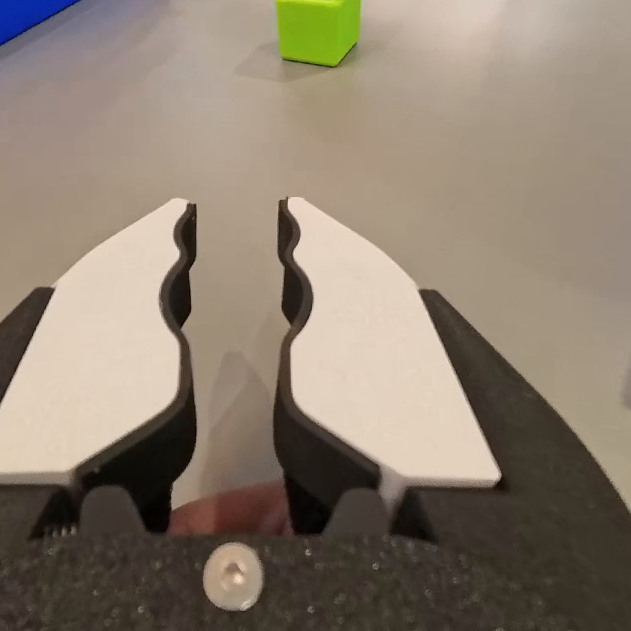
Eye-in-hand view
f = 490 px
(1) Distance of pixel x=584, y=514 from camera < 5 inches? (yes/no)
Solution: Yes.
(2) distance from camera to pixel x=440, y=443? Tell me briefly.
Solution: Approximately 2.9 inches.
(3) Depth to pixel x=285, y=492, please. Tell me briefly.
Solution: It's 6.1 inches away.
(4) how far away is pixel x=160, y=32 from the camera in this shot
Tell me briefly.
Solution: That's 13.4 inches.
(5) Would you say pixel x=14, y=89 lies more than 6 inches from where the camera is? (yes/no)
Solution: Yes.
